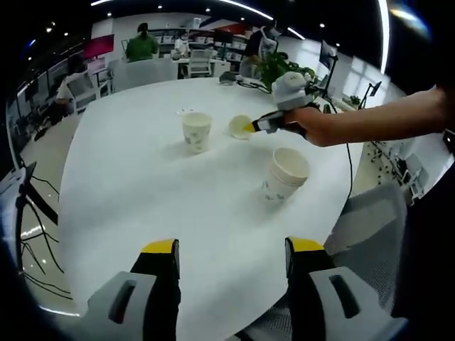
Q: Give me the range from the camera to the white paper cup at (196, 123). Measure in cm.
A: Looks like 33.2 cm.
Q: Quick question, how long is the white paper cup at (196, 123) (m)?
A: My estimate is 0.104 m.
